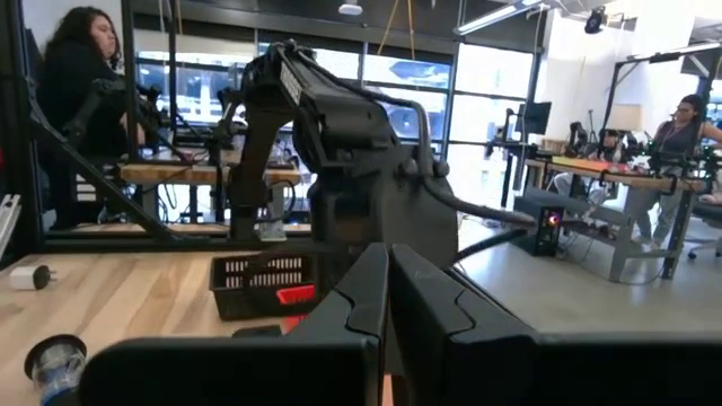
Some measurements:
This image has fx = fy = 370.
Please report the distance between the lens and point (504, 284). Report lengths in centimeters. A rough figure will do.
260 cm
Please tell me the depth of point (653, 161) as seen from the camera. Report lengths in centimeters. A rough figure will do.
273 cm
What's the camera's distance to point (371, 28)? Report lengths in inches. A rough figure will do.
164 in
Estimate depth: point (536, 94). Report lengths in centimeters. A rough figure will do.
460 cm
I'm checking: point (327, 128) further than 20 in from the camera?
no
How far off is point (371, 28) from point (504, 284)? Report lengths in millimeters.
3114 mm
